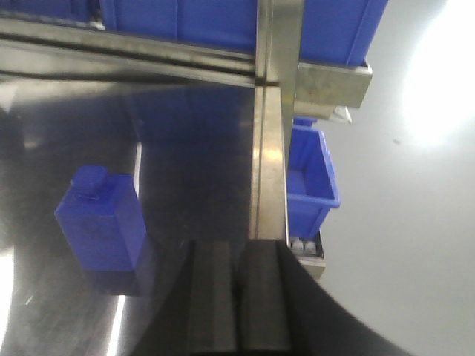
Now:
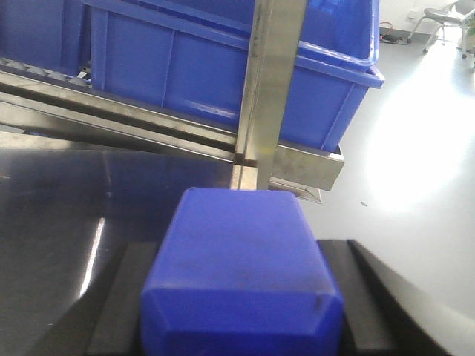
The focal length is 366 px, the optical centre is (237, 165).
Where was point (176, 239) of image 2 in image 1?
moved
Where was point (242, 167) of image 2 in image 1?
[264, 89]
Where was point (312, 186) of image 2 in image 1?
[339, 105]
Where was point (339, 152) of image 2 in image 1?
[365, 65]
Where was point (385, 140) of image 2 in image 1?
[414, 76]
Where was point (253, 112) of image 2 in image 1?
[270, 26]
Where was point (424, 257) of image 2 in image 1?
[463, 188]
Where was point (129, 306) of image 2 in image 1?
on the gripper
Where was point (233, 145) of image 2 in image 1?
[253, 71]
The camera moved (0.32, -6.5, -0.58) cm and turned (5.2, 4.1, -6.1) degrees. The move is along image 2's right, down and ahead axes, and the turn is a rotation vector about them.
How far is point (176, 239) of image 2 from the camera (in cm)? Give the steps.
Same point in image 1: it moved, so can't triangulate
Depth: about 10.2 cm
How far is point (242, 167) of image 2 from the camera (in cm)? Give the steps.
Same point in image 1: (264, 89)
Lens distortion: small
Corrected for the turn = (264, 89) rotated by (-5.2, -4.1, 6.1) degrees = (244, 125)
Shift in y = 125 - 167 = -42 px
Pixels from centre = 125 - 165 = -40 px
Depth = (focal length * move down - pixels from centre * move ahead) / shift = (366 * (-6.5) - (-40) * (-0.58)) / (-42) = (-2379 - 23.2) / (-42) = -2402.2 / (-42) = 57.2 cm
